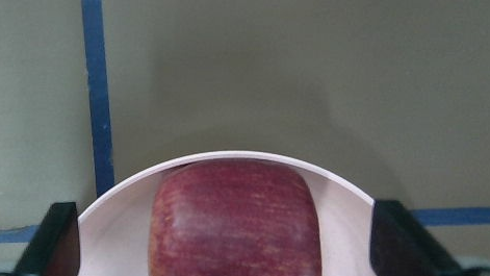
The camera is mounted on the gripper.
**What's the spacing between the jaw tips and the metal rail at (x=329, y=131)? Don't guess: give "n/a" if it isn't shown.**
n/a

